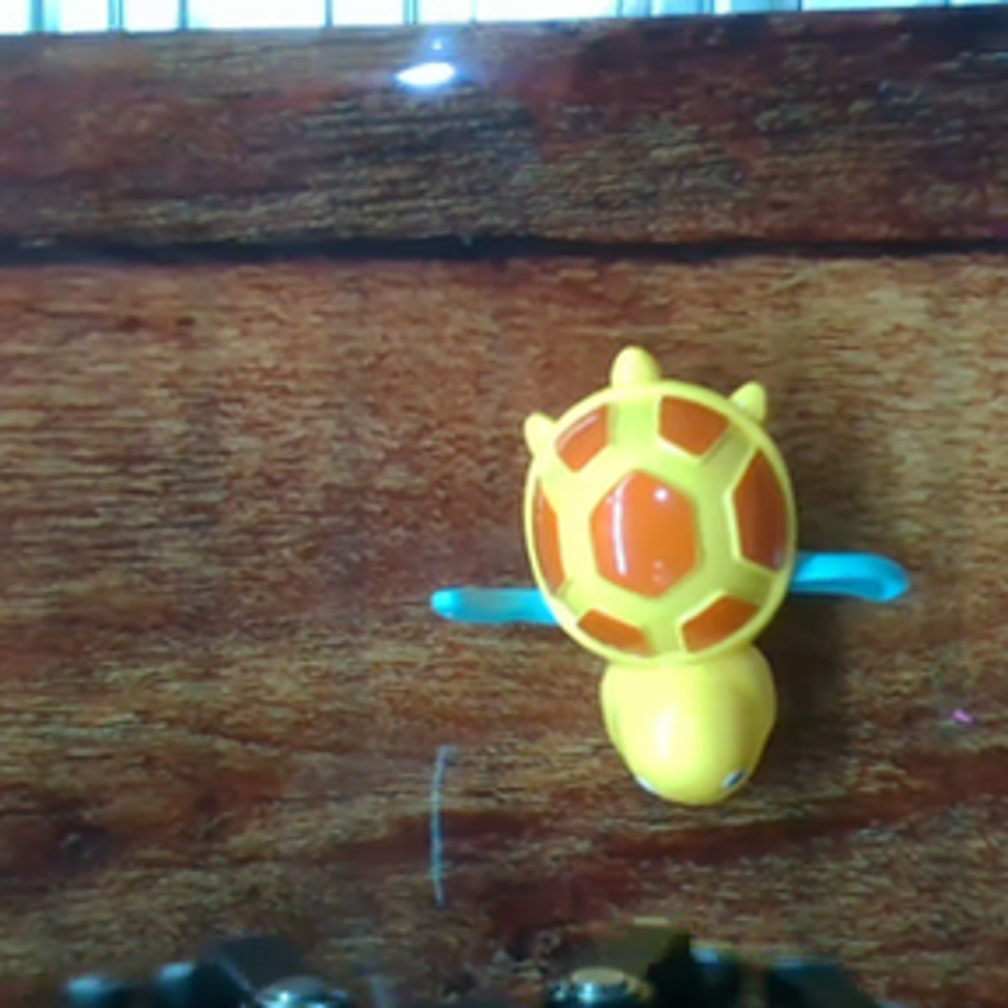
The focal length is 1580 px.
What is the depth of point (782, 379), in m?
0.42
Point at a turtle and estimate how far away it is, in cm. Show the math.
Location: (663, 523)
Endpoints: (661, 376), (661, 796)
Span in the image = 796 - 376 = 420 px
Real span ~ 10.4 cm
Distance from the camera = focal length * real span / span in the image = 1580 * 10.4 / 420 = 39.1 cm
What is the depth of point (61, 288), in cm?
42.5
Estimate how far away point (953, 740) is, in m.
0.42
